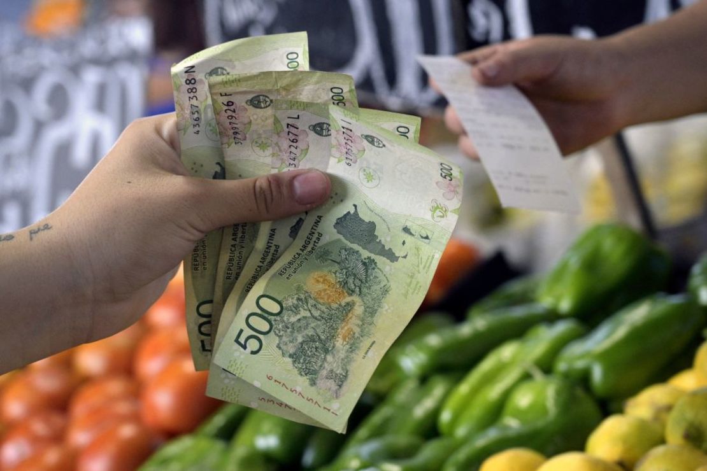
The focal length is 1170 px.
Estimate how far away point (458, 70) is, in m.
0.70
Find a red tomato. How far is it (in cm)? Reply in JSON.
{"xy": [177, 398], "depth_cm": 87.2}
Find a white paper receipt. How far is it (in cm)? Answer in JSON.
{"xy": [507, 139], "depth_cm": 65.2}
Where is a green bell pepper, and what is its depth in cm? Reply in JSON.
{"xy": [469, 340], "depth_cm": 82.6}
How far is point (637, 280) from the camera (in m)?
0.85
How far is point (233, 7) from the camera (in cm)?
109.0
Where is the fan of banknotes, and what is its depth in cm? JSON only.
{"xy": [319, 258], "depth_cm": 53.3}
